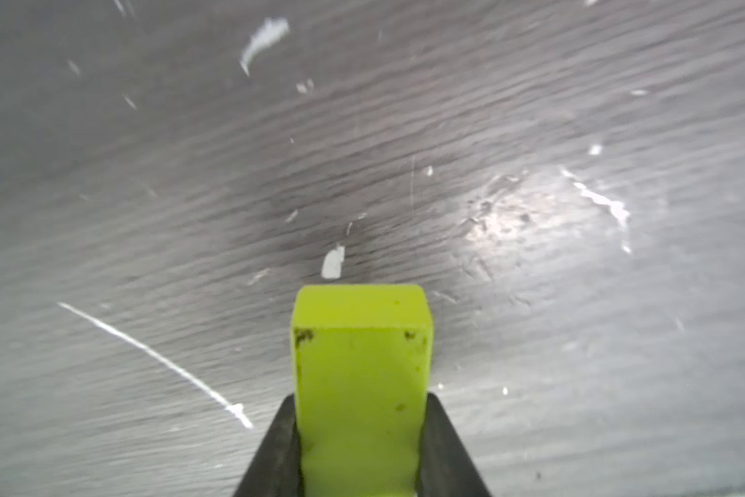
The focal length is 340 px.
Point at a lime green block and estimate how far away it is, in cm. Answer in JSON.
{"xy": [360, 328], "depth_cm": 6.9}
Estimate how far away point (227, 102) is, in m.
0.093
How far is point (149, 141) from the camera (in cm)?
9.8
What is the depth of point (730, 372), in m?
0.109
